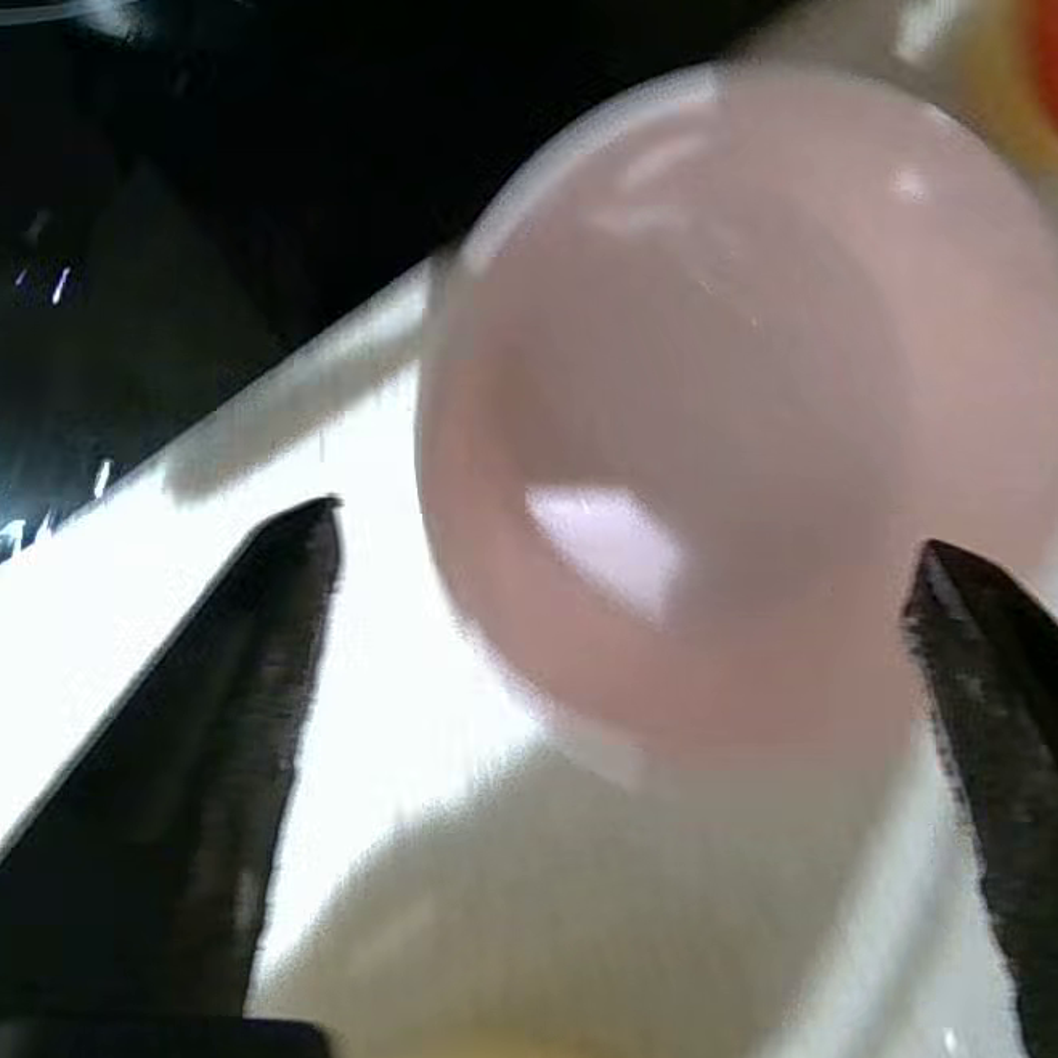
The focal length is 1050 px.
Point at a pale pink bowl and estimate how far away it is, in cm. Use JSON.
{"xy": [756, 366], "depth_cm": 24.3}
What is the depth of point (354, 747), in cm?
25.8
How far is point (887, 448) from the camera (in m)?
0.250
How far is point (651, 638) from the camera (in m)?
0.256
